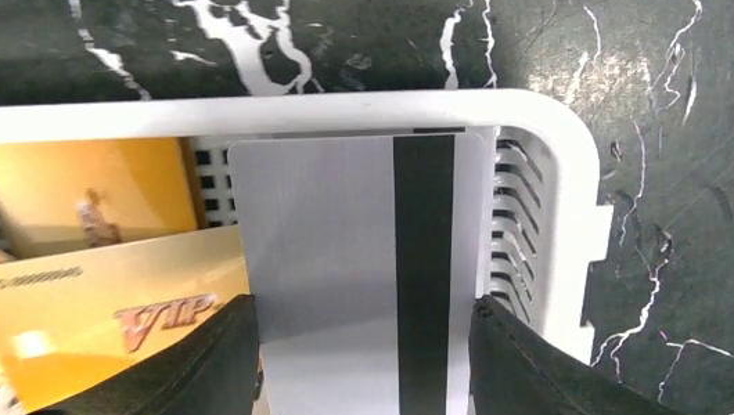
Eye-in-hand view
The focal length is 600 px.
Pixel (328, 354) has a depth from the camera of 15.2 cm.
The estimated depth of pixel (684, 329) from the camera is 20.1 cm.
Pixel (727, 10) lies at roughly 15.6 cm from the camera.
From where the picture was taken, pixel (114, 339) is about 17.7 cm away.
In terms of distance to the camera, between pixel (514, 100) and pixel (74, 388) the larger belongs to pixel (74, 388).
